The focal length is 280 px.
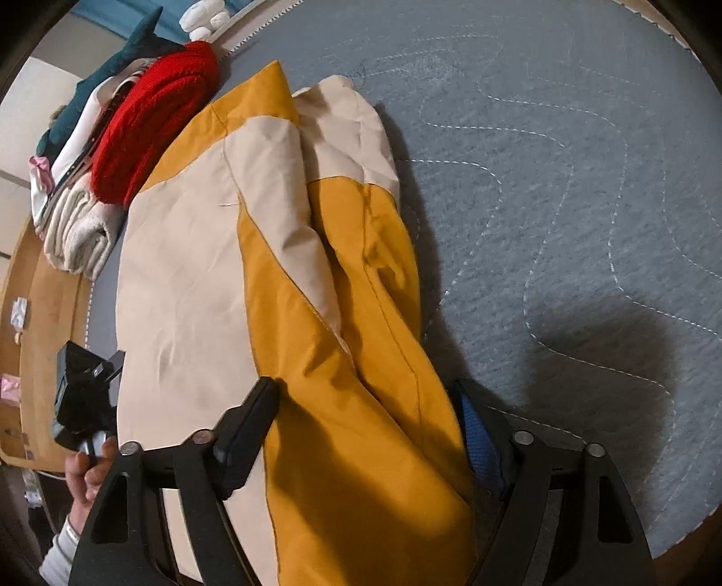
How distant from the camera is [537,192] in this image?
0.125m

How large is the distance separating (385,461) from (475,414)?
0.132ft

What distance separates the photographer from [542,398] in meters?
0.107

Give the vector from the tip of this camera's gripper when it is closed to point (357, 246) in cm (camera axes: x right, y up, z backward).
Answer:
(-0.4, 6.4, -0.1)

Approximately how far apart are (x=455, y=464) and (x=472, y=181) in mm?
150

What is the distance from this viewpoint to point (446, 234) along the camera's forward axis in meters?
0.148

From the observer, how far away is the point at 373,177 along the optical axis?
141mm

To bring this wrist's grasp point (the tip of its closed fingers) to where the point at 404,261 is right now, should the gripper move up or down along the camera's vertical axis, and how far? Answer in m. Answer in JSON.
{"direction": "up", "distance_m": 0.057}

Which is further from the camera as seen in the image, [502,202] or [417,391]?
[502,202]

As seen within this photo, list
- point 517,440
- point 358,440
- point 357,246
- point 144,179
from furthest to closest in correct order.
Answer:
1. point 144,179
2. point 357,246
3. point 358,440
4. point 517,440

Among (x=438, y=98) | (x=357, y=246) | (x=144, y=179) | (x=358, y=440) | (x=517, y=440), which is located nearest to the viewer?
(x=517, y=440)

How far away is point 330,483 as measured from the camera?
0.101 m

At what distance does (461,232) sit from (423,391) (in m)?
0.089

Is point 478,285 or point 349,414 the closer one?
point 349,414

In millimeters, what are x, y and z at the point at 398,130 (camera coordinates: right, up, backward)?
(27, 133, -181)

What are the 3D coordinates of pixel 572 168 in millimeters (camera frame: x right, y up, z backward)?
(125, 81, -115)

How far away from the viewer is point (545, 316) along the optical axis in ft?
0.374

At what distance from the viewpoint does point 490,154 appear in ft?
0.468

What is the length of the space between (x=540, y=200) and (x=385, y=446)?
0.147 metres

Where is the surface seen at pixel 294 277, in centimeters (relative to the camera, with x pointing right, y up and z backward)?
(-3.2, 1.3, -12.7)

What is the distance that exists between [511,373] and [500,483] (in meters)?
0.066

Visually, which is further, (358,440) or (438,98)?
(438,98)

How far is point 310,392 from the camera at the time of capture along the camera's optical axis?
4.56 inches

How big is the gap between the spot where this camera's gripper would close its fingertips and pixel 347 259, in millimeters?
59

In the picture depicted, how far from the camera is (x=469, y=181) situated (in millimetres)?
147

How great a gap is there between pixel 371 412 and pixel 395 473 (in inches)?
1.09

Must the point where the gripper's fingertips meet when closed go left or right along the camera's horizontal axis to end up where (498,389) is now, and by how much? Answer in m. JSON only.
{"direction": "right", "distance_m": 0.065}
